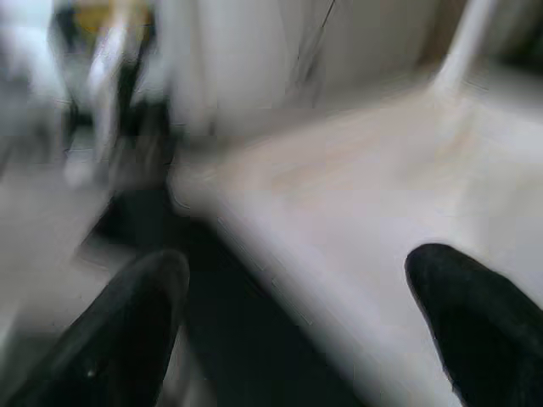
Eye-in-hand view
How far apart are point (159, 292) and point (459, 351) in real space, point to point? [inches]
2.7 in.
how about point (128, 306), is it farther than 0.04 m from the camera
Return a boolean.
True
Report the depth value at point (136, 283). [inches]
2.9 in.
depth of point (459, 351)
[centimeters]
7.8 cm.
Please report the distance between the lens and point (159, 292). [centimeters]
7.9 cm.
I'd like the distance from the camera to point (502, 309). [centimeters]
6.7 cm.
